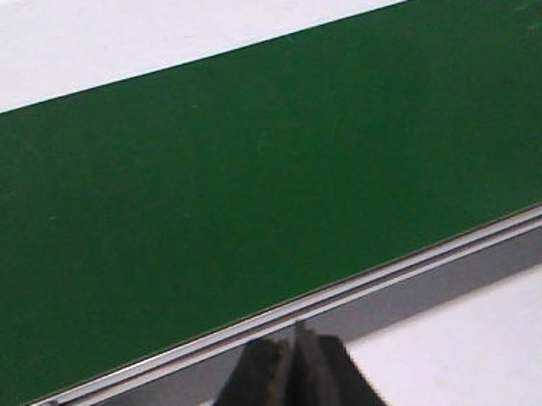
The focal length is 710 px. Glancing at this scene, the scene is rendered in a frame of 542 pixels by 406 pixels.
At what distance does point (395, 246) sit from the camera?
12.23 inches

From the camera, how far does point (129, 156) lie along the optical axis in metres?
0.337

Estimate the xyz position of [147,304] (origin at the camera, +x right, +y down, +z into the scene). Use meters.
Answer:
(-0.051, 0.042, 0.294)

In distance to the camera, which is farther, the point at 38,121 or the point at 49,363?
the point at 38,121

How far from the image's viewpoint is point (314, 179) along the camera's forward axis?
1.087ft

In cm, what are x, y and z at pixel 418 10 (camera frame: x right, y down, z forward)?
(8.3, -10.8, 39.9)

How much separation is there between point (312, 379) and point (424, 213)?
0.743 feet

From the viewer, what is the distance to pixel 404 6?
1.317 ft

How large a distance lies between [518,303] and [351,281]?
12.2 cm

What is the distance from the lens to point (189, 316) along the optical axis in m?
0.291

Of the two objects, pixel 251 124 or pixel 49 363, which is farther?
pixel 251 124

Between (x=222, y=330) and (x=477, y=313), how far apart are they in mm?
152

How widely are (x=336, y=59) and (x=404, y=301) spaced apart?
0.132 metres

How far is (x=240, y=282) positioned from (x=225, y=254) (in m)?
0.016

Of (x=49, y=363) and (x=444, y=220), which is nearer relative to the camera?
(x=49, y=363)

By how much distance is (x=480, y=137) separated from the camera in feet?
1.141

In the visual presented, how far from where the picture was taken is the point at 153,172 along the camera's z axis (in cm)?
33.3

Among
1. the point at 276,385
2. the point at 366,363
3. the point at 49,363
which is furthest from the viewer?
the point at 366,363

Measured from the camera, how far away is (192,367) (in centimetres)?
30.4

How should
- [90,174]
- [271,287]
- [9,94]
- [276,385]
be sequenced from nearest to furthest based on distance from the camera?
1. [276,385]
2. [271,287]
3. [90,174]
4. [9,94]

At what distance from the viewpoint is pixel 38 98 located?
1.474ft

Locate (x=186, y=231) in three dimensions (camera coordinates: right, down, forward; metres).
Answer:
(-0.037, 0.013, 0.314)

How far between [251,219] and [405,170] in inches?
3.08
